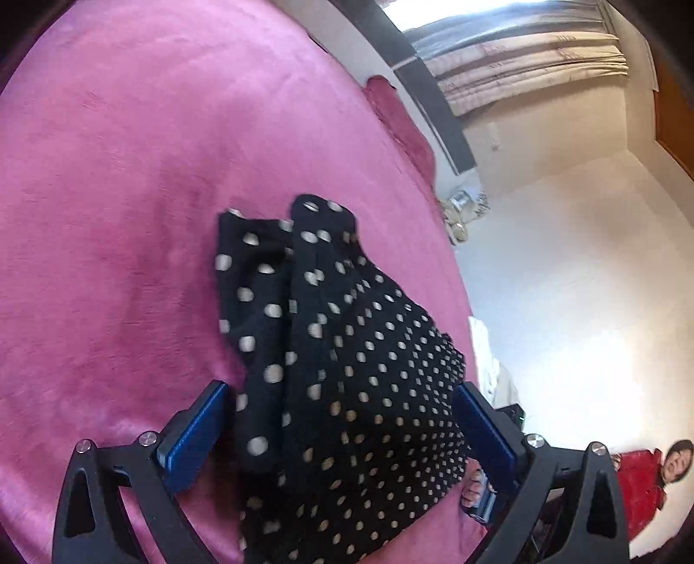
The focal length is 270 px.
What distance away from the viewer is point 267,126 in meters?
0.185

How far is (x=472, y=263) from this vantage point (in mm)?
1735

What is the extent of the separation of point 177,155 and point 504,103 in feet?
6.514

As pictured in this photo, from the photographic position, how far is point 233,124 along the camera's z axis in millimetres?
146

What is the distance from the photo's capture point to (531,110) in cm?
113.9

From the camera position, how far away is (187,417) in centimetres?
7.0

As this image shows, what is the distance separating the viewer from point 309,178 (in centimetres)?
21.3

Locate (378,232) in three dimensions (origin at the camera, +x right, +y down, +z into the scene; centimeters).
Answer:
(4.3, -7.9, 31.0)

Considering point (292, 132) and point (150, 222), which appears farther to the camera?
point (292, 132)

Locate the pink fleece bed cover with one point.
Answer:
(108, 217)

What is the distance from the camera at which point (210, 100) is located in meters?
0.131

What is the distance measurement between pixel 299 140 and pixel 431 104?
4.812ft

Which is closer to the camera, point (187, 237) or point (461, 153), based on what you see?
point (187, 237)

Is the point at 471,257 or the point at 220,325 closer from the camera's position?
the point at 220,325

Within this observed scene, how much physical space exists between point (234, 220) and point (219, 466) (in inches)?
4.34

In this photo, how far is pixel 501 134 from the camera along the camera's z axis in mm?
1338

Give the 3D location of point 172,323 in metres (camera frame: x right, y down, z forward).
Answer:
(-0.065, 0.010, 0.085)

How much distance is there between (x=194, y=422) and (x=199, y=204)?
0.319ft
